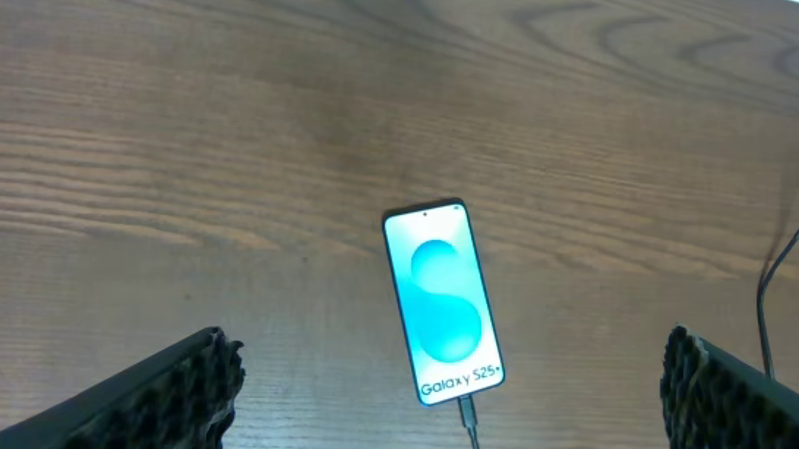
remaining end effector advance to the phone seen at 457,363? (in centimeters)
21.7
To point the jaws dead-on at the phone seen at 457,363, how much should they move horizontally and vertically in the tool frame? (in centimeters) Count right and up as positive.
[0.1, -22.4]
